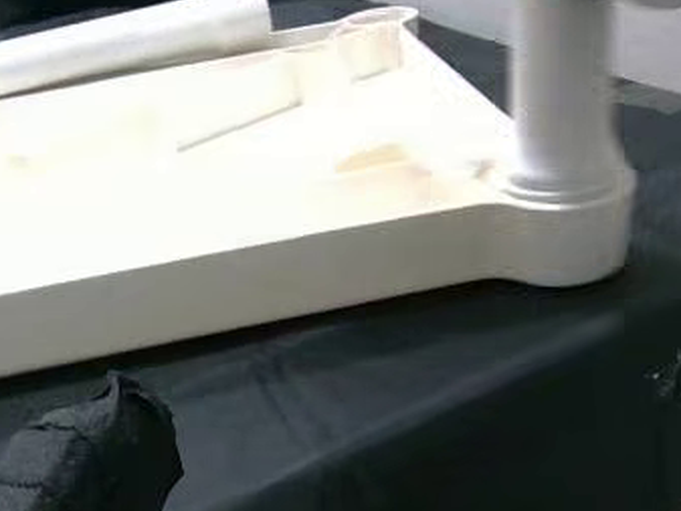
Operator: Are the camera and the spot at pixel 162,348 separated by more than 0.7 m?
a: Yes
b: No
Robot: b
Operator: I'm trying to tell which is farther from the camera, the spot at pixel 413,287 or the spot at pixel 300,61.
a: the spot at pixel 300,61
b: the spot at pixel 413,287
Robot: a
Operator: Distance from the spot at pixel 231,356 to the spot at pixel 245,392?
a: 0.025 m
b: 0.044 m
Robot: a
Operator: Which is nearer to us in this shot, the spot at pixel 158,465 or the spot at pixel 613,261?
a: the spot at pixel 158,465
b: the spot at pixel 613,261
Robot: a
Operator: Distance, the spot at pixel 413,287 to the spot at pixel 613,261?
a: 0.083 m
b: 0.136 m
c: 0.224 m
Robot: a
